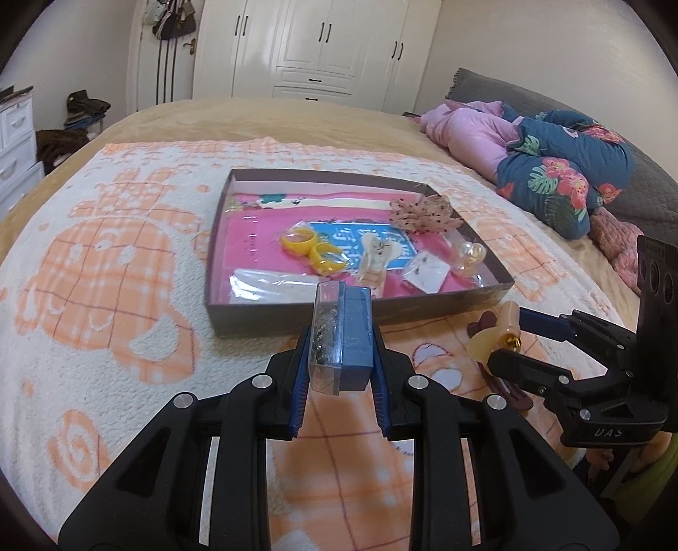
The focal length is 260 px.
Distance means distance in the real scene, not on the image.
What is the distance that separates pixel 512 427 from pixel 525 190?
771 millimetres

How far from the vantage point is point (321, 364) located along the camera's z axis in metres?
0.089

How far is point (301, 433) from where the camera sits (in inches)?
5.25

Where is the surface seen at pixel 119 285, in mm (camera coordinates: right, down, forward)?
(-198, 14, 175)

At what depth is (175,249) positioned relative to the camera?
0.225 meters

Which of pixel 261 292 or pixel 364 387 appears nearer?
pixel 364 387

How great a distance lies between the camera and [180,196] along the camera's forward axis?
298 mm

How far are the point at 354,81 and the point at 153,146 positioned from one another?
7.993 ft

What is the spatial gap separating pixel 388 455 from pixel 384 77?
9.822ft

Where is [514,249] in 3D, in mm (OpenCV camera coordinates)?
(309, -36, 383)

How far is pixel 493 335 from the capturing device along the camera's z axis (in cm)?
13.6

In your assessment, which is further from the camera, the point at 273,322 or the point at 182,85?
the point at 182,85

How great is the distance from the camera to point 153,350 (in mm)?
147

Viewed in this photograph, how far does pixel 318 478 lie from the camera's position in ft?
0.371

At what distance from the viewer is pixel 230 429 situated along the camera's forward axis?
0.179 ft

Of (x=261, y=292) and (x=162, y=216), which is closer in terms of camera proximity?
(x=261, y=292)

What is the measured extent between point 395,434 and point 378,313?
0.135 metres

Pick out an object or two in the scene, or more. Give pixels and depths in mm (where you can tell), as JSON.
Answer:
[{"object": "orange-and-cream blanket", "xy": [106, 263]}, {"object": "dotted scrunchie", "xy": [421, 214], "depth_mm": 331}, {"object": "clear ornament", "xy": [468, 254]}, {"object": "clear lid", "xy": [339, 334]}, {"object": "shallow brown tray", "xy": [296, 311], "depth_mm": 172}]
